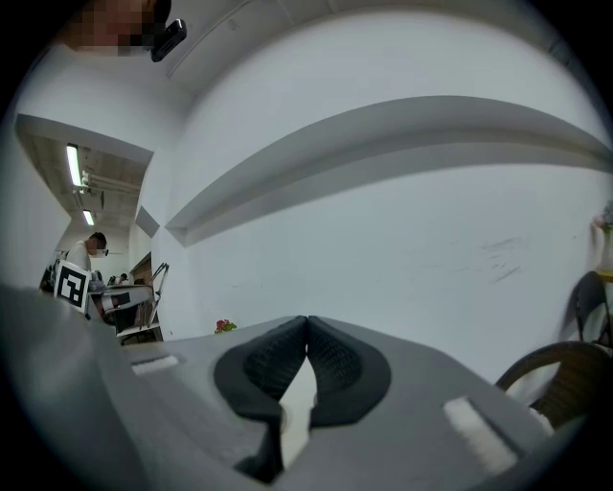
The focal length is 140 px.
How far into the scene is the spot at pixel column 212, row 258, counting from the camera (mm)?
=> 730 mm.
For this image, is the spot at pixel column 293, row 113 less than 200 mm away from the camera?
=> Nope.
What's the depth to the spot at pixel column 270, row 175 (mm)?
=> 550 mm.
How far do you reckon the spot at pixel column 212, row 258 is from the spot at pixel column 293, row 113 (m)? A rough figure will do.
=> 0.79 m.
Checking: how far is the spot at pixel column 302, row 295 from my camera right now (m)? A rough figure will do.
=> 0.50 m.
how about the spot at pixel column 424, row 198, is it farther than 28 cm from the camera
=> Yep.
